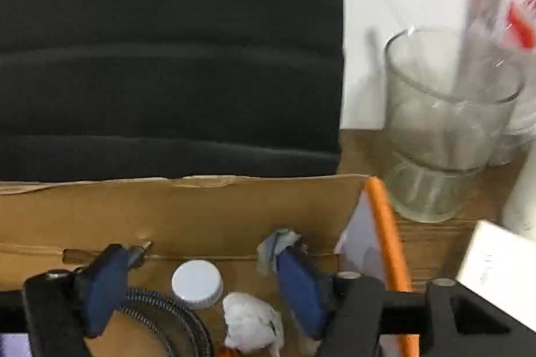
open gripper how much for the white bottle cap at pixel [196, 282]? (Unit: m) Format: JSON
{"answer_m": 0.030}
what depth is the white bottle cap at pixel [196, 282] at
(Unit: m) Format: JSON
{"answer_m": 0.246}
